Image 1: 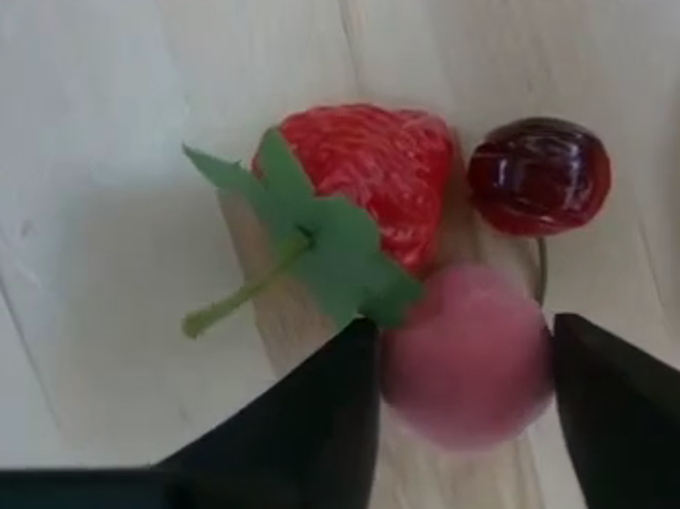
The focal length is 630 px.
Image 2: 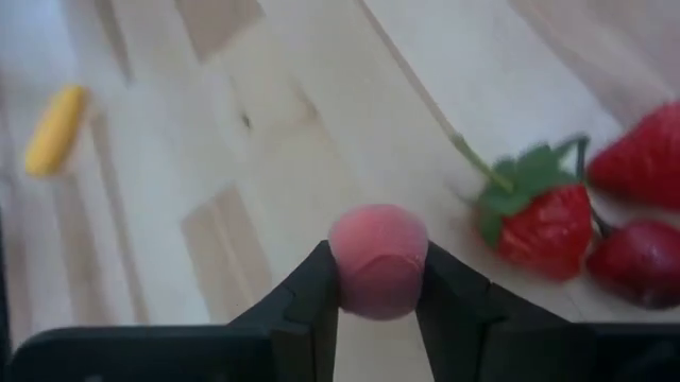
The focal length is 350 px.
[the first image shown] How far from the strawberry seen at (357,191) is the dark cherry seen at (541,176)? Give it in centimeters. 3.1 centimeters
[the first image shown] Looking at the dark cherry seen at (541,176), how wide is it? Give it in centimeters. 2.4 centimeters
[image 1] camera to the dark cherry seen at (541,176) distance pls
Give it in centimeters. 10.2 centimeters
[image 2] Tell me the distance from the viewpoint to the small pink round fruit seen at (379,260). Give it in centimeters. 8.6 centimeters
